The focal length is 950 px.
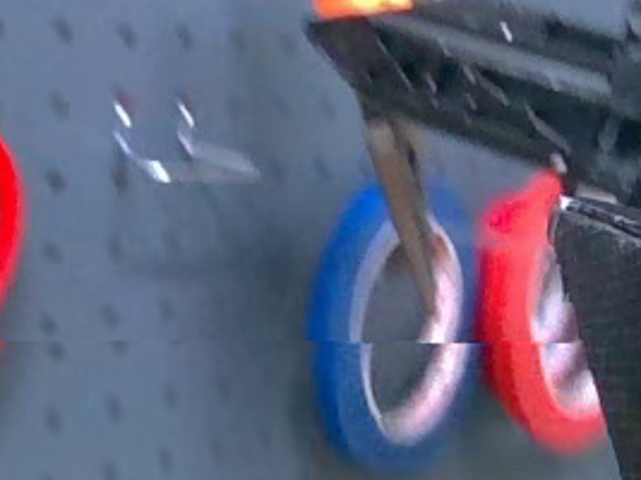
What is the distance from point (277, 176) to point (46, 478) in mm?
144

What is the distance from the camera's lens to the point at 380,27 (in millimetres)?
230

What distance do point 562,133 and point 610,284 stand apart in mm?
120

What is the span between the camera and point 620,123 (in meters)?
0.208

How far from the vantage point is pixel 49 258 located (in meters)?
0.313

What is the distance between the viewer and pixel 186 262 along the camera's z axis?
1.170 feet

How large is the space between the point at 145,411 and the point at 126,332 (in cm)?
3.6

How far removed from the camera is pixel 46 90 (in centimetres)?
29.7

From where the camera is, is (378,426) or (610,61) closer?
(610,61)

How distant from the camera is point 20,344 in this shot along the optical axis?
315mm

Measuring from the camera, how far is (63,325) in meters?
0.325

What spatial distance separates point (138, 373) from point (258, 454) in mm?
79

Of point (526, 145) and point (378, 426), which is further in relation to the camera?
point (378, 426)

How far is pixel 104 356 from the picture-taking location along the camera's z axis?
34.2 centimetres

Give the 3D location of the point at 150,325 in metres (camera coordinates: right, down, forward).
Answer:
(-0.064, 0.032, 0.353)

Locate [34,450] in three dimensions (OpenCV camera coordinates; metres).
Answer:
(-0.102, 0.075, 0.332)

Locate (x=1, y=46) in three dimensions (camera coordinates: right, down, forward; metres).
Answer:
(-0.100, -0.061, 0.282)

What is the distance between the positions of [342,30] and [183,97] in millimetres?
113

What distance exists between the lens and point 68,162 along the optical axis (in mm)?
310
